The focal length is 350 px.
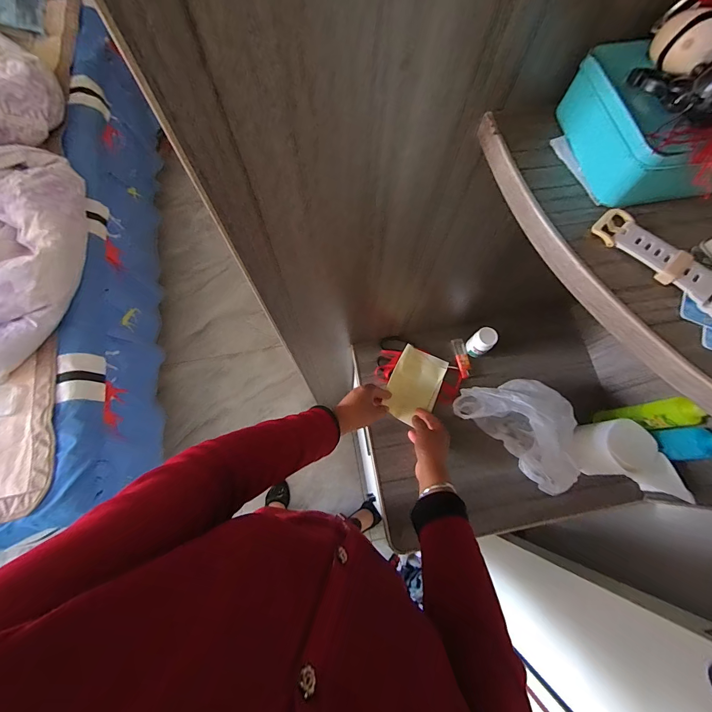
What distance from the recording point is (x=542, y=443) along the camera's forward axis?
0.536 metres

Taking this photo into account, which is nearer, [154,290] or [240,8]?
[240,8]

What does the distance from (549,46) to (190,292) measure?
153.1 centimetres

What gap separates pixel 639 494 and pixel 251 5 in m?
0.821

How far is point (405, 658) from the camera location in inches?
9.76

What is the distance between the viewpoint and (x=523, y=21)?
196 mm

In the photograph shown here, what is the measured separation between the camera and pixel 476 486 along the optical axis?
61.5 cm

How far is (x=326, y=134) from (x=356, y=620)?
348mm

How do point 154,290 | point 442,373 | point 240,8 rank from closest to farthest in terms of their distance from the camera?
point 240,8 → point 442,373 → point 154,290

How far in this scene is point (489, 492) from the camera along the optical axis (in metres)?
0.613

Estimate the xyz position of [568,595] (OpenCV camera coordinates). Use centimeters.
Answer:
(49.1, 55.4, 80.0)

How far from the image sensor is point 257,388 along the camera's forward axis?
4.555 ft

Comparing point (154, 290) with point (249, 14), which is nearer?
point (249, 14)

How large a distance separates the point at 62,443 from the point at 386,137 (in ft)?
3.305

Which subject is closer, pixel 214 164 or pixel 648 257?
pixel 648 257

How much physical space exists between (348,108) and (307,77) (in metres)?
0.033

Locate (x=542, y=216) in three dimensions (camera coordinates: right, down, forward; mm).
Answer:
(121, -90, 224)

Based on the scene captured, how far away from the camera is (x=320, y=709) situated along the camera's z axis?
0.190 metres

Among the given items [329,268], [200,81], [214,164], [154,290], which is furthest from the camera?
[154,290]

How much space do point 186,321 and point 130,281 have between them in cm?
31.3

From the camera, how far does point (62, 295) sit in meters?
0.890

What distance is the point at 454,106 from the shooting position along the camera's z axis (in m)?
0.238

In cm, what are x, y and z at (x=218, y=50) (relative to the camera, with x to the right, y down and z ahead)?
(-7.2, -16.0, 18.2)
